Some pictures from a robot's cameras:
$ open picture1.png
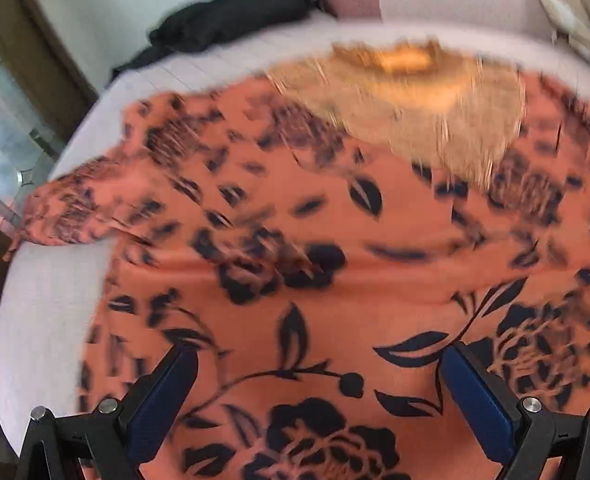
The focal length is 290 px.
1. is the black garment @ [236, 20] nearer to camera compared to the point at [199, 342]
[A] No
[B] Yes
[A]
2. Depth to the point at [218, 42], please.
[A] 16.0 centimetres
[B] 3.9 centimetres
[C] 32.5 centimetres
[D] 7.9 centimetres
[C]
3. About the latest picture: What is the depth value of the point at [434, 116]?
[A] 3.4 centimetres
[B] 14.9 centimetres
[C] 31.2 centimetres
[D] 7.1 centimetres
[B]
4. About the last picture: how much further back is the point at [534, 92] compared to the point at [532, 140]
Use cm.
2.2 centimetres
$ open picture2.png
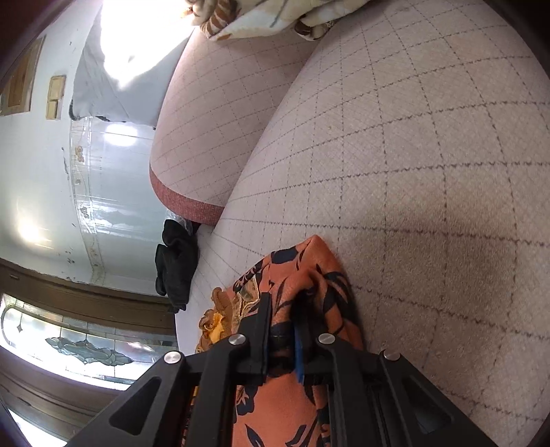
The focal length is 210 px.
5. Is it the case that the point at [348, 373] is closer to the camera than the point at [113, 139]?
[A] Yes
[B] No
[A]
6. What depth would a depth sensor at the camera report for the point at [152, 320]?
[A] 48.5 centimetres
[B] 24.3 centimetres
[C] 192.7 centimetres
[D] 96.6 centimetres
[D]
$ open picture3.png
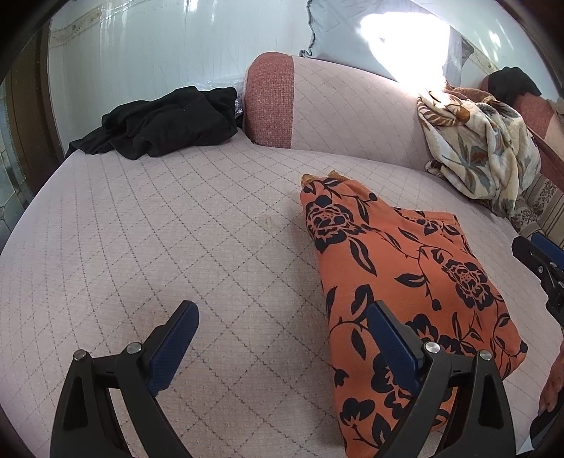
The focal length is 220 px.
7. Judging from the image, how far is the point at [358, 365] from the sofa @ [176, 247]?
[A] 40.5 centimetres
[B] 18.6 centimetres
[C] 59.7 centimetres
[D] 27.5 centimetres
[B]
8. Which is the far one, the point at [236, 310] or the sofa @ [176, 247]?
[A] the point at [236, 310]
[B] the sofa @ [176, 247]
[B]
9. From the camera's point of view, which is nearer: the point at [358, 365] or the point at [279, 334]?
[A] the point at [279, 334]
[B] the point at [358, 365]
[B]
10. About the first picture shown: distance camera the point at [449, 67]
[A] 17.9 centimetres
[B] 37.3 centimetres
[A]
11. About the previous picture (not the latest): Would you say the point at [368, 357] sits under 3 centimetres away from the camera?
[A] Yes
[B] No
[B]
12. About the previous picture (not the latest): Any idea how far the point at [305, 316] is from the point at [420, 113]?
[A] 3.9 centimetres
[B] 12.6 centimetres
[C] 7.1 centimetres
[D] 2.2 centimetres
[B]
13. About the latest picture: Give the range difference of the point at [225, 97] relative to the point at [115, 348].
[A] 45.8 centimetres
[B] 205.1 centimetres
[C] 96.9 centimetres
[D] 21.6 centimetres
[D]
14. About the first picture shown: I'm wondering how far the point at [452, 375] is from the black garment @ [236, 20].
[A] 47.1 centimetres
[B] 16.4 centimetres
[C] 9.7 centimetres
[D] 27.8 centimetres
[A]
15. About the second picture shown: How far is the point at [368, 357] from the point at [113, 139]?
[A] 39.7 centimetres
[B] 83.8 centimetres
[B]
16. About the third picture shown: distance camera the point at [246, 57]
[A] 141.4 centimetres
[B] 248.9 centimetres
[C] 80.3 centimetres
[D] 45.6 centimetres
[D]
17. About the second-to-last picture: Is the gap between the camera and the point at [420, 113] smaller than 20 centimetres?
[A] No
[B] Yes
[B]
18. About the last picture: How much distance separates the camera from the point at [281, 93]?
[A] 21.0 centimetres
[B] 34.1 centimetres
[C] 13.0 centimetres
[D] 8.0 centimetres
[B]
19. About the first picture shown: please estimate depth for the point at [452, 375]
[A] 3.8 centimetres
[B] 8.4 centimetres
[B]
